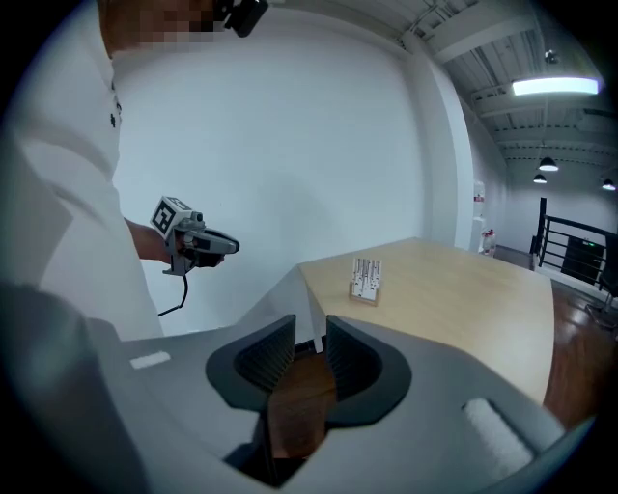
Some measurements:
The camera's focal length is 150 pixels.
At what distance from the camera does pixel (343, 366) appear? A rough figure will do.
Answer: 0.08 meters
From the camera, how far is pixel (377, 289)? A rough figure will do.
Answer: 0.42 meters
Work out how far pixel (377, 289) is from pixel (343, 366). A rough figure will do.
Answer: 0.39 meters
